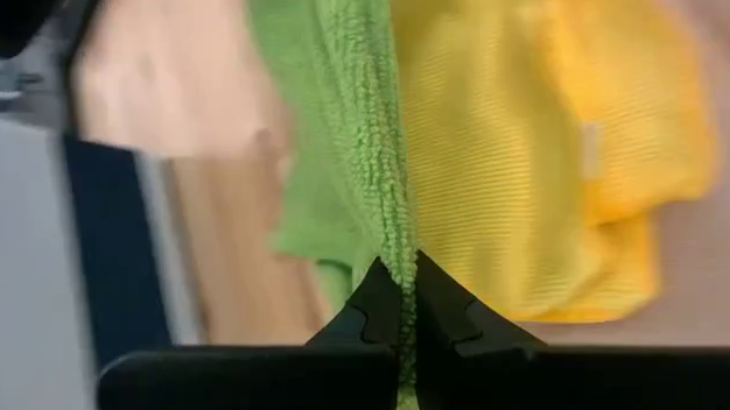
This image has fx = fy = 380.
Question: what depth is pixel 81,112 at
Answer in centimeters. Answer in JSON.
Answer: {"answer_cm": 51.3}

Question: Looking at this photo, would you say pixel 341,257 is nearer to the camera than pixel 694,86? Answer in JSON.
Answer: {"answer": false}

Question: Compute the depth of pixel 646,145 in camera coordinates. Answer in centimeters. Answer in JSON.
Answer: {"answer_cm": 14.7}

